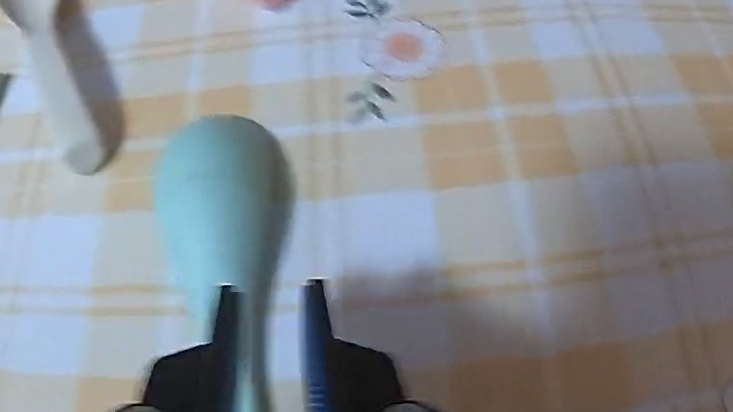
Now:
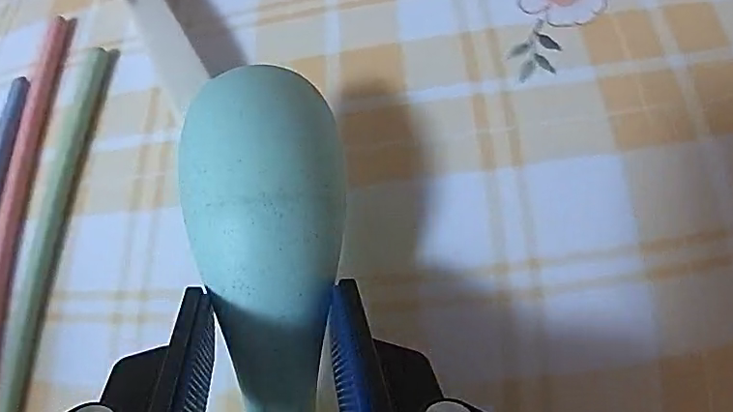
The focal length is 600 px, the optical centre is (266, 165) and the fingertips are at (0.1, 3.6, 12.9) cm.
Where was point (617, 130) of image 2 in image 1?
[433, 170]
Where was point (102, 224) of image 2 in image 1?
out of view
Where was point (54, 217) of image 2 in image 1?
out of view
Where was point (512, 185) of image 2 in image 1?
[332, 213]
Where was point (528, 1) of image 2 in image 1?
[371, 55]
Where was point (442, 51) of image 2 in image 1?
[287, 95]
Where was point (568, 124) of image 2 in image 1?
[388, 164]
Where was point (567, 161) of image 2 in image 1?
[382, 196]
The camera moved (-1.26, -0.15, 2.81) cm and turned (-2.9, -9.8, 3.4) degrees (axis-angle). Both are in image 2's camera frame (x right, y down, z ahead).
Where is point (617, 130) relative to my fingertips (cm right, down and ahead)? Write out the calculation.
Same point in image 1: (433, 170)
Lens distortion: too large to triangulate
Depth ≈ 13.9 cm
Right of the camera ≈ 9.3 cm
Down from the camera ≈ -0.9 cm
Offset = (right, down, depth) - fingertips = (9.3, -0.9, 13.9) - (0.1, 3.6, 12.9) = (9.2, -4.5, 1.0) cm
Between the fingers? no
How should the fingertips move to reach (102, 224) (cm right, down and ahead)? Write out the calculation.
Same point in image 1: out of view, so can't triangulate
Depth ≈ 18.2 cm
Right of the camera ≈ -5.1 cm
Down from the camera ≈ 1.9 cm
Offset = (right, down, depth) - fingertips = (-5.1, 1.9, 18.2) - (0.1, 3.6, 12.9) = (-5.2, -1.7, 5.3) cm
Between the fingers? no
